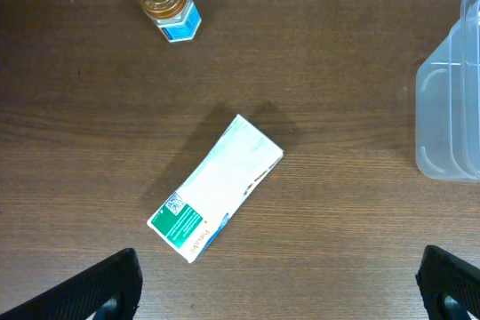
<question>How far is the small labelled jar from where the fingertips are?</question>
<answer>0.242 m</answer>
